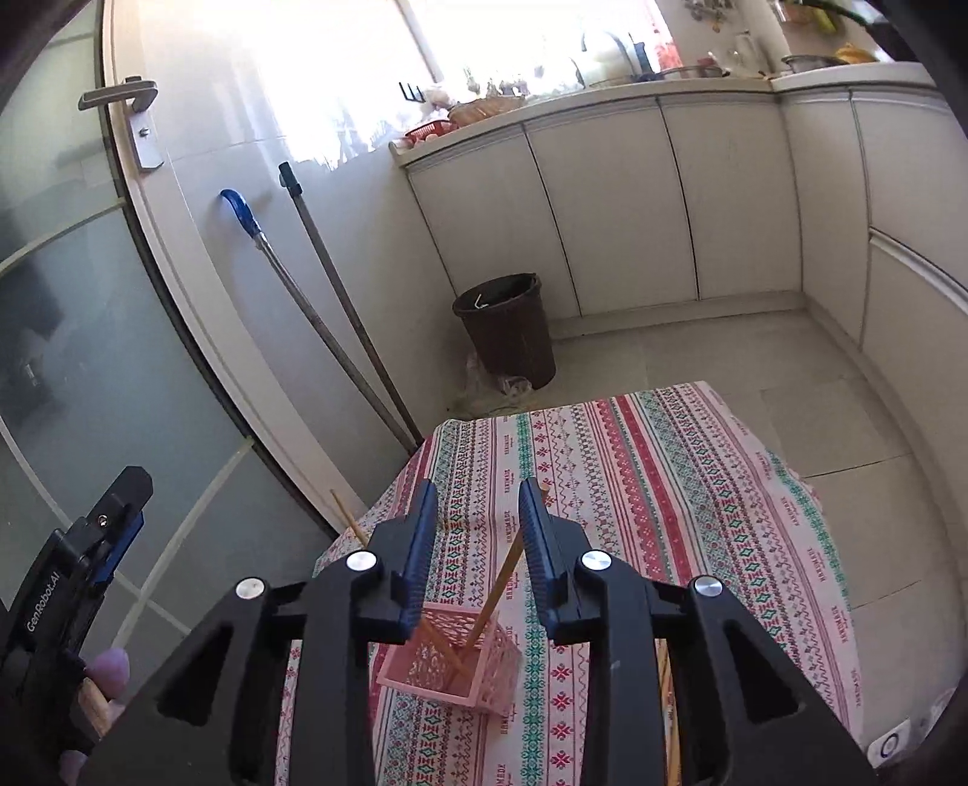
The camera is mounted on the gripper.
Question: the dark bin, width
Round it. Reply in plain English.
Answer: Just about 22 cm.

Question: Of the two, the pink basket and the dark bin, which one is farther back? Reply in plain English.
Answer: The dark bin lies farther out.

